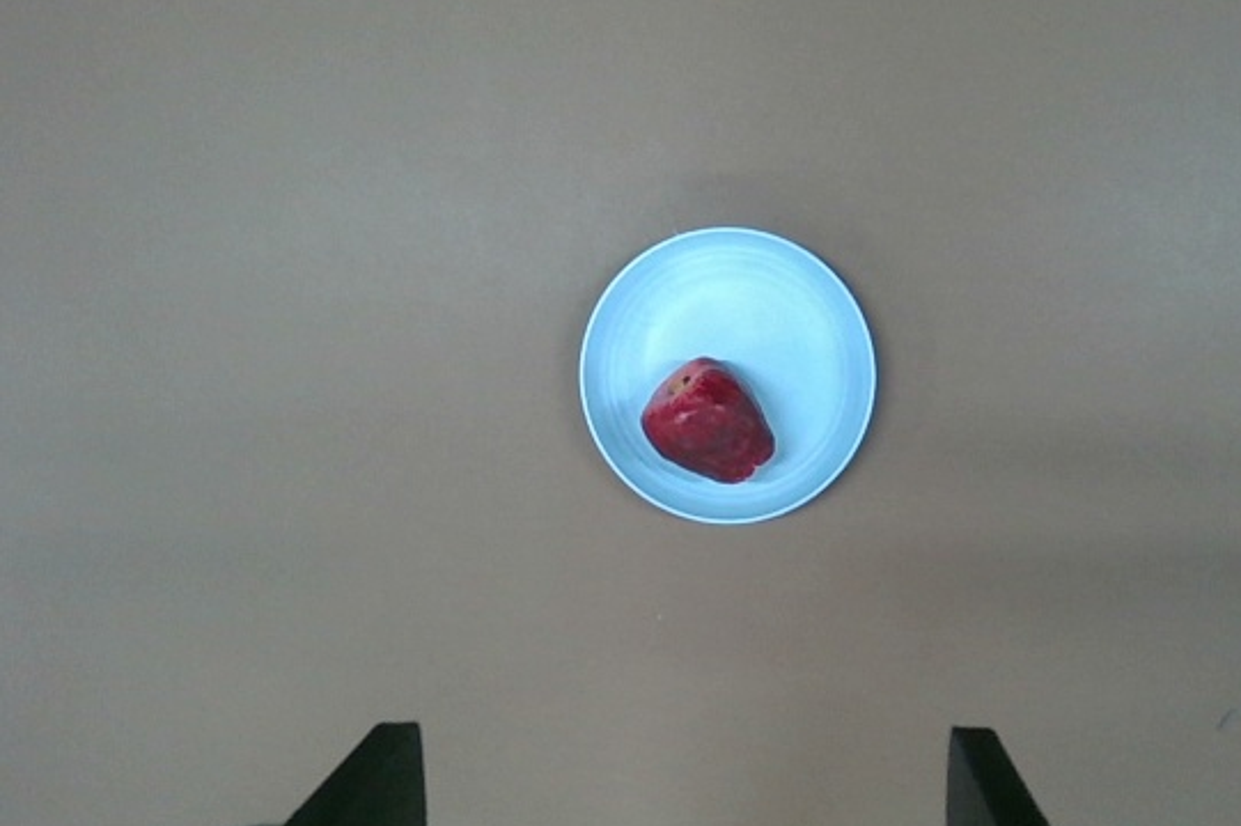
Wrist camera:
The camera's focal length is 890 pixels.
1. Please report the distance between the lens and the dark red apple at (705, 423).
around 0.558 m
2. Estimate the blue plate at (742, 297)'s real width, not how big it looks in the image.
around 0.200 m
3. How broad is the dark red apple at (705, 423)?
around 0.082 m
